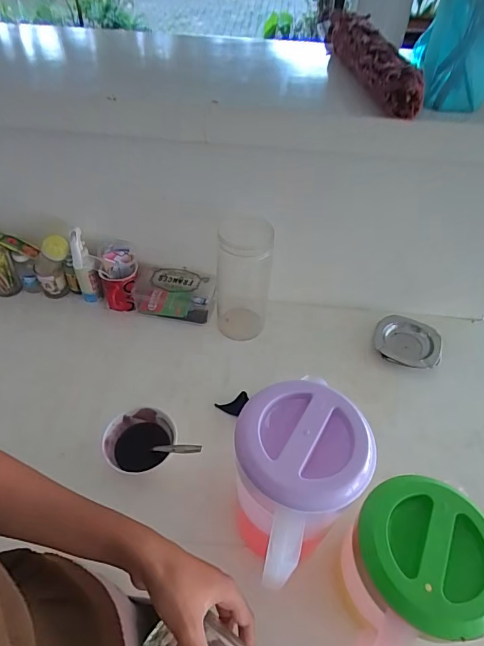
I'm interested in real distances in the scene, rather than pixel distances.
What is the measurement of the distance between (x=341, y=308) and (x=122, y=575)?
0.578 meters

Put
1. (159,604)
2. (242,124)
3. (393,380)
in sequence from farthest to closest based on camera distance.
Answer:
1. (393,380)
2. (242,124)
3. (159,604)

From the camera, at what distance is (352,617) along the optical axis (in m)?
0.460

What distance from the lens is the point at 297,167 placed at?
2.093 ft

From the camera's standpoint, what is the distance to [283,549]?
1.151 feet

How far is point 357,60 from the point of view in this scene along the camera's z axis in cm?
61.2

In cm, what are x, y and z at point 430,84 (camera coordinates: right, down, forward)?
(27.2, -34.3, 58.7)

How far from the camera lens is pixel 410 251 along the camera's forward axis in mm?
772

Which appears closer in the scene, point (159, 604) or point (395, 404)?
point (159, 604)

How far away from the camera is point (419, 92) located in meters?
0.505

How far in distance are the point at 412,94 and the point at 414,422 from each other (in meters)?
0.480

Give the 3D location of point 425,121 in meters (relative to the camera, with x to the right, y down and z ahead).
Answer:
(0.257, -0.282, 0.571)

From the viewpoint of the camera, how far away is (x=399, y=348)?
74.6 cm

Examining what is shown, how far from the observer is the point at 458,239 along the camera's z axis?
0.731 m

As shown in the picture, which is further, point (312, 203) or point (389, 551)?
point (312, 203)

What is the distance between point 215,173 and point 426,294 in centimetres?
48.1

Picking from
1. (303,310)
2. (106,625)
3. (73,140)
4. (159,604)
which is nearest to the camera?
(159,604)

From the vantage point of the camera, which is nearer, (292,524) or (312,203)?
(292,524)

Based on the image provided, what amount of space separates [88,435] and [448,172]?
69.2 centimetres

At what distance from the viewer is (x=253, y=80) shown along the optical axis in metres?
0.651

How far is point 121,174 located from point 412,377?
59.7 cm

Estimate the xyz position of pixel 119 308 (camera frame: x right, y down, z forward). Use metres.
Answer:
(-0.238, -0.028, 0.790)

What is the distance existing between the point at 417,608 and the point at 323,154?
565 mm
